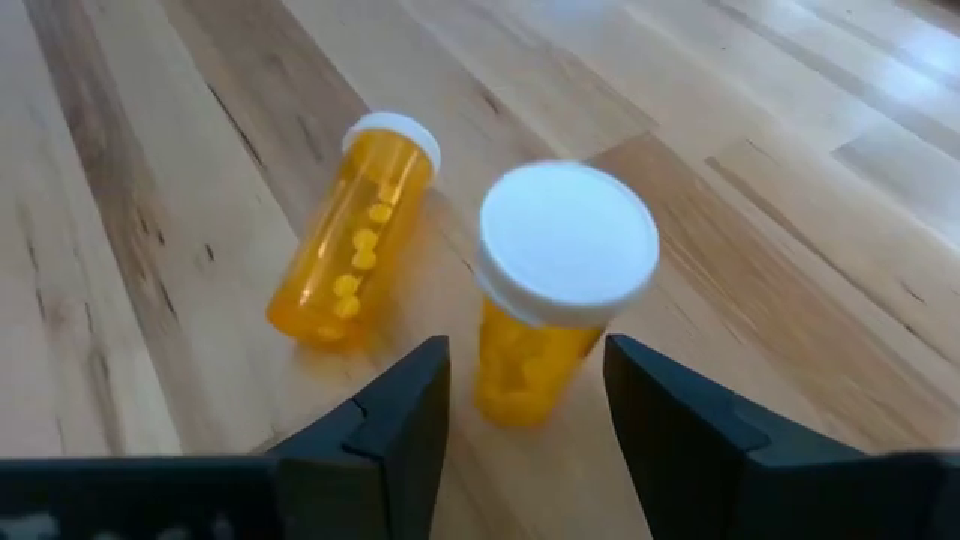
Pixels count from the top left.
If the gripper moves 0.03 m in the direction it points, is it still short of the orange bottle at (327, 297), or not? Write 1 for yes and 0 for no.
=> 0
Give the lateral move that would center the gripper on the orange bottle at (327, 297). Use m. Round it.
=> left by 0.05
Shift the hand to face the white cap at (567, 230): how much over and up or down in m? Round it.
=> right by 0.00, then up by 0.04
